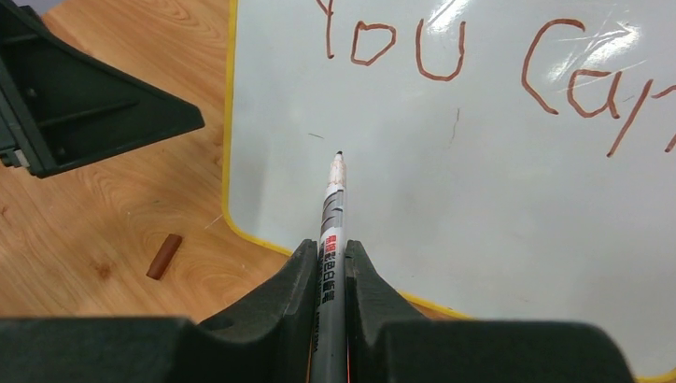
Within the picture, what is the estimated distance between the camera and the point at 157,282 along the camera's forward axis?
13.84 inches

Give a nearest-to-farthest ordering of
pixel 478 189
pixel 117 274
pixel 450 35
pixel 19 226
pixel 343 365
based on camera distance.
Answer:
pixel 343 365
pixel 450 35
pixel 478 189
pixel 117 274
pixel 19 226

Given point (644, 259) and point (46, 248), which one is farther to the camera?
point (46, 248)

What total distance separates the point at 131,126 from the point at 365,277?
17.6 cm

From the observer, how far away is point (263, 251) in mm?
358

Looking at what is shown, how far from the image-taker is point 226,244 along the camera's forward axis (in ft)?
1.193

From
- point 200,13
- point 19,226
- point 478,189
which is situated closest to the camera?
point 478,189

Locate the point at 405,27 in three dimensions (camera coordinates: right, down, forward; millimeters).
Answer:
(38, -93, 227)

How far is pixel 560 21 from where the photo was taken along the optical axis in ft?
0.662

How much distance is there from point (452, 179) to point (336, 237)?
13.5 cm

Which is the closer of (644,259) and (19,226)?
(644,259)

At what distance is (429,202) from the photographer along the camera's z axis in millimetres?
266

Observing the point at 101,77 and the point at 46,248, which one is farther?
the point at 46,248

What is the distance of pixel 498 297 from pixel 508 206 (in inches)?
2.80

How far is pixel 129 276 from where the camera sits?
35.6 cm

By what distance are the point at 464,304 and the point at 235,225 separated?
18.9cm

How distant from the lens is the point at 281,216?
31.0 cm

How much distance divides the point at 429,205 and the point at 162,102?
17.5 centimetres

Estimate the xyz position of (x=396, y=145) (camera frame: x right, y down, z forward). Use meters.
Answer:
(0.038, -0.030, 0.258)

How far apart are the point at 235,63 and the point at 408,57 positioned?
116 millimetres

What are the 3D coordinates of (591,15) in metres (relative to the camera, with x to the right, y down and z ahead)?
(0.127, -0.088, 0.196)

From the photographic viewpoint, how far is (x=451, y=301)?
0.957 ft

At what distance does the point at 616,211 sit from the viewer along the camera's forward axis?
23.1 cm
